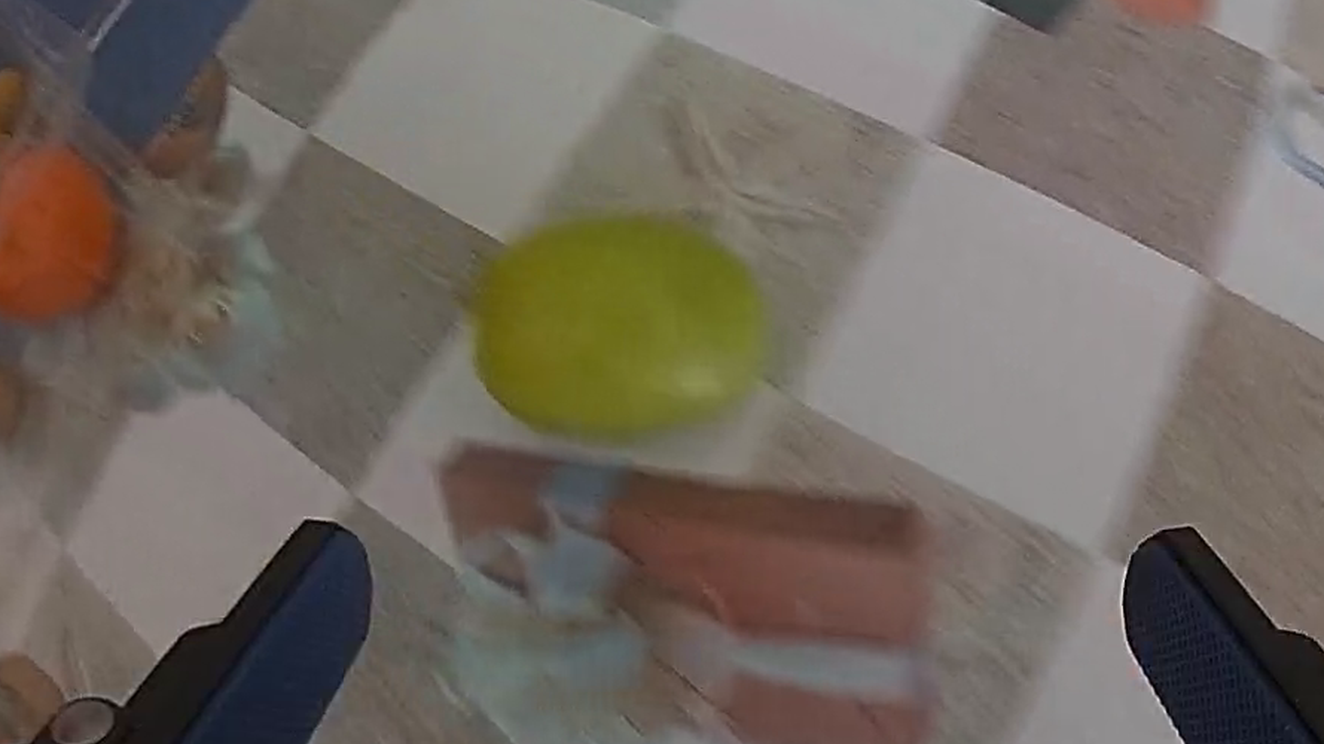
<question>i need the depth for the orange
a. 31 mm
b. 95 mm
c. 168 mm
d. 54 mm</question>
<answer>c.</answer>
<question>Quick check: width of the single green fruit?
a. 70 mm
b. 50 mm</question>
<answer>b.</answer>
